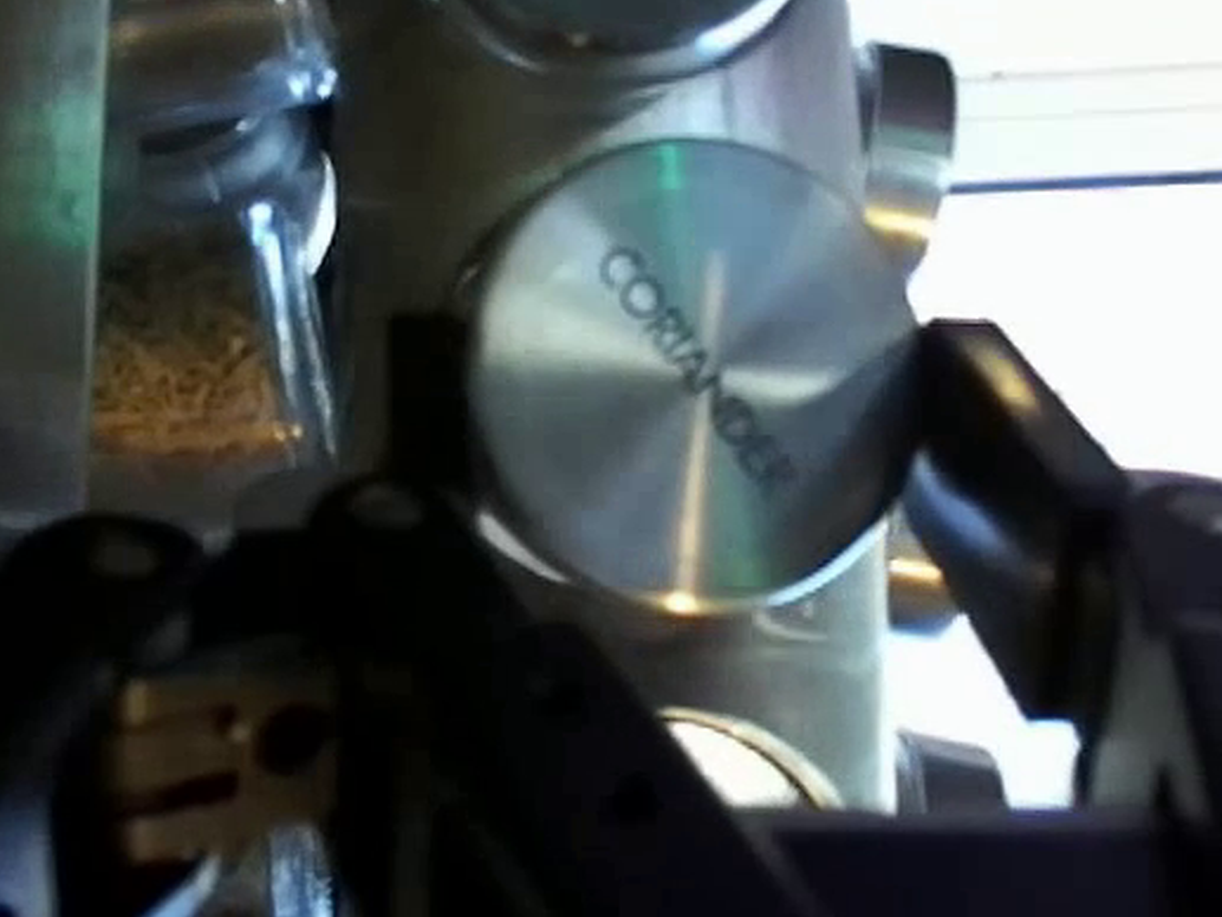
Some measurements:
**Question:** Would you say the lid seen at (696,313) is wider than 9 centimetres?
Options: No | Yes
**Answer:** No

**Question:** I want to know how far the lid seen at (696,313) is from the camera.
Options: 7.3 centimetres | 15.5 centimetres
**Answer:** 15.5 centimetres

